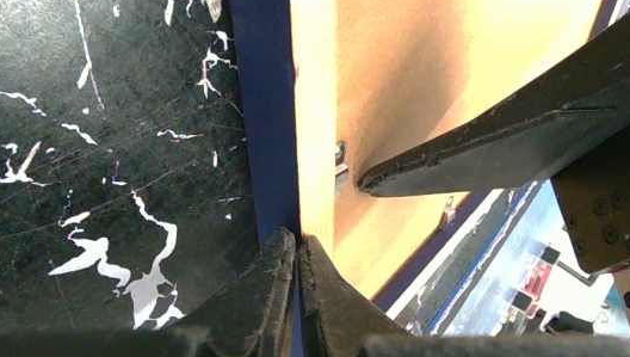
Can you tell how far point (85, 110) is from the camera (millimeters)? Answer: 97mm
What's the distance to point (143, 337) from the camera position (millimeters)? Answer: 34mm
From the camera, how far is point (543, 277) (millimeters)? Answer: 961mm
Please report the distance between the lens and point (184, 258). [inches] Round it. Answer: 5in
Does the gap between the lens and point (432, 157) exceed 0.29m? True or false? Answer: false
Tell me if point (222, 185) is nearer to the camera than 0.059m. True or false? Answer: false
